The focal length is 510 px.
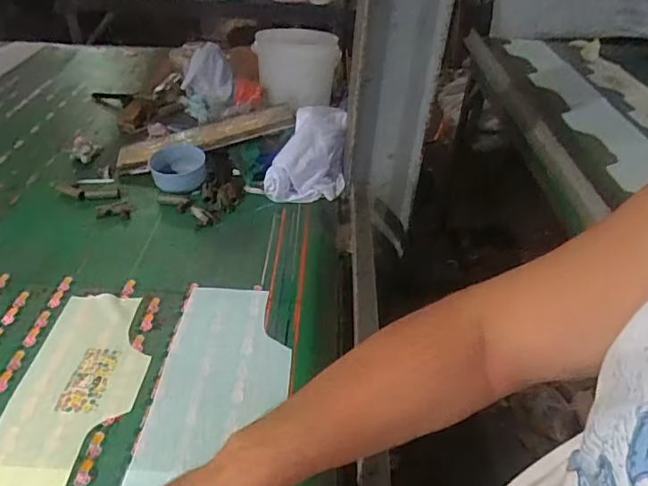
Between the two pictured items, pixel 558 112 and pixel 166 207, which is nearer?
pixel 166 207

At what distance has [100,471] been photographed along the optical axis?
0.573m

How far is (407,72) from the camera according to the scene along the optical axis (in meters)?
1.134

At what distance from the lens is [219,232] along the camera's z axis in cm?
96.8

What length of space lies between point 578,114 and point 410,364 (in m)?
1.291

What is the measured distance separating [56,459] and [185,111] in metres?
0.933

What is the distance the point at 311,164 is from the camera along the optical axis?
104.2cm

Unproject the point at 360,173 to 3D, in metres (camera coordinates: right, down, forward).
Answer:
(0.076, -0.145, 1.064)

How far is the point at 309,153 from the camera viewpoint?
1.038 meters

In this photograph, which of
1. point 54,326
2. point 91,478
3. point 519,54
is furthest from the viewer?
point 519,54

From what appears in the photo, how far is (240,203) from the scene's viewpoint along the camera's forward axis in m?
1.013

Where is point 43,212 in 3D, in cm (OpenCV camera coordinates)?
(-55.1, -6.0, 99.6)

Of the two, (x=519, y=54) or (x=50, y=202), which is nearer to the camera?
(x=50, y=202)

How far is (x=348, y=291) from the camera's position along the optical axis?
3.008ft

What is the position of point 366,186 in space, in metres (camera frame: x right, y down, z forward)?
(0.091, -0.122, 1.092)

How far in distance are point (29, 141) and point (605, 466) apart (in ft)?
4.539

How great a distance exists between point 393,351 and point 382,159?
27.63 inches

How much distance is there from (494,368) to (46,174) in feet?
3.313

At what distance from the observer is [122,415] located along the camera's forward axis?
0.635 m

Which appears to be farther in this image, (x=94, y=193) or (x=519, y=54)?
(x=519, y=54)

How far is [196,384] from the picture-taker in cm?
67.6

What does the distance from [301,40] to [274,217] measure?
52.5 centimetres

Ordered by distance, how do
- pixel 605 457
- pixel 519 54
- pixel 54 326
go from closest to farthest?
pixel 605 457, pixel 54 326, pixel 519 54
